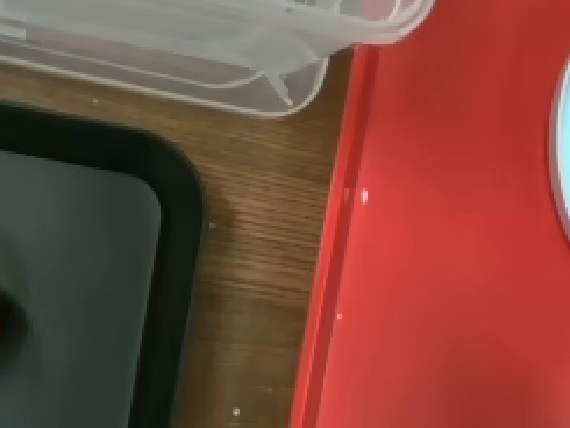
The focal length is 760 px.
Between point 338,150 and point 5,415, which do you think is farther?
point 338,150

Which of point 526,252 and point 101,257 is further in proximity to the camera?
point 526,252

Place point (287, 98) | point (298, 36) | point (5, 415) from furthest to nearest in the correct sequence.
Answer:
1. point (287, 98)
2. point (5, 415)
3. point (298, 36)

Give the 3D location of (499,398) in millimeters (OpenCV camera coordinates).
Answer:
(96, 83, 324)

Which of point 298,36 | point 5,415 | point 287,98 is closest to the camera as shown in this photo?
point 298,36

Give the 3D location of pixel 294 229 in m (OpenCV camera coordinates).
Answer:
(0.005, 0.006, 0.307)

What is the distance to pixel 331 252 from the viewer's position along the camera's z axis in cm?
30.8

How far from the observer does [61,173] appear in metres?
0.284

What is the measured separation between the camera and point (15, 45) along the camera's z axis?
281 millimetres

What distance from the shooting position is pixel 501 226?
32.9cm

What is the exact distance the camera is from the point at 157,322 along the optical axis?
284mm

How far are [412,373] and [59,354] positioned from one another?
0.455 ft

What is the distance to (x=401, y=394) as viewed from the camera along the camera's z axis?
31.2 centimetres

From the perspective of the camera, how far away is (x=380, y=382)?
0.311 m

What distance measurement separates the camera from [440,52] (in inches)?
12.82

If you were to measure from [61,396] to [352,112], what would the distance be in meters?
0.153

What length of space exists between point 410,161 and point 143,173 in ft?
0.361

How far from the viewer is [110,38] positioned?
0.280 metres

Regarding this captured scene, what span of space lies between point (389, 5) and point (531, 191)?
15.1cm

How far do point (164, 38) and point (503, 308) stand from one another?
182mm

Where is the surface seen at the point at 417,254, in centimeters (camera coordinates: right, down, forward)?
(5.7, 1.7, 31.8)

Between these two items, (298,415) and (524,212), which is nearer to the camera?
(298,415)
